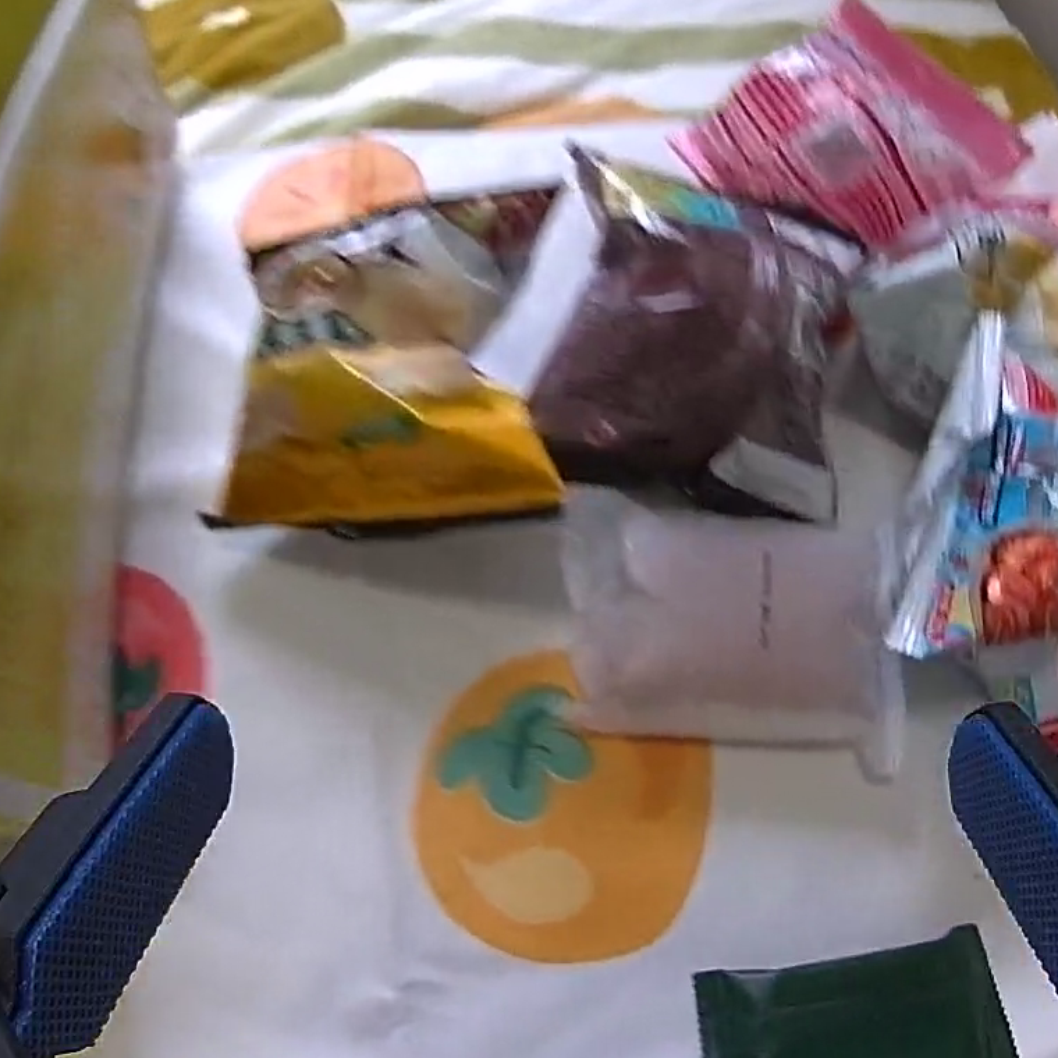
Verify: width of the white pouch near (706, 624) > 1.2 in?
yes
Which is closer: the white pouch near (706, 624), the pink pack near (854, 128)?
white pouch
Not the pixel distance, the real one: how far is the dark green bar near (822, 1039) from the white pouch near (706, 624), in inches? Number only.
5.2
